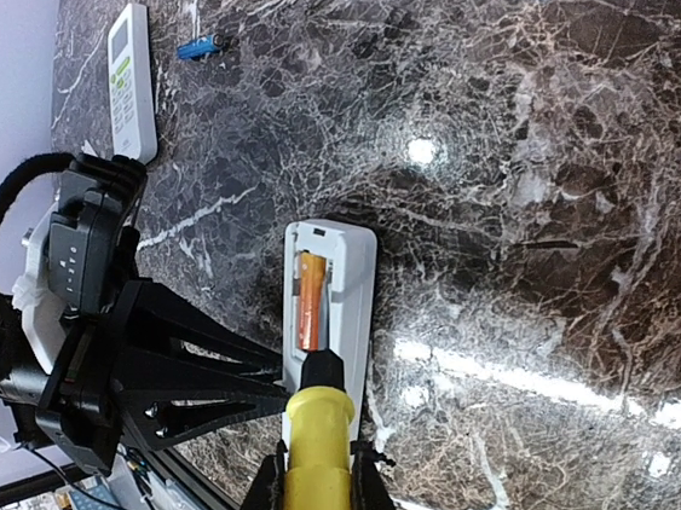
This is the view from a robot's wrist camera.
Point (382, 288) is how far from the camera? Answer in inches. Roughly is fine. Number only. 7
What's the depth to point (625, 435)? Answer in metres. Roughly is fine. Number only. 0.11
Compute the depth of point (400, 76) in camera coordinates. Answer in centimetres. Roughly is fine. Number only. 15
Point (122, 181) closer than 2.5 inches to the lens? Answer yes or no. no
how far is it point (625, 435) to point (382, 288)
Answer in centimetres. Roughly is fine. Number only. 11
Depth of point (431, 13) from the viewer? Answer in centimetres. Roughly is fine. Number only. 13
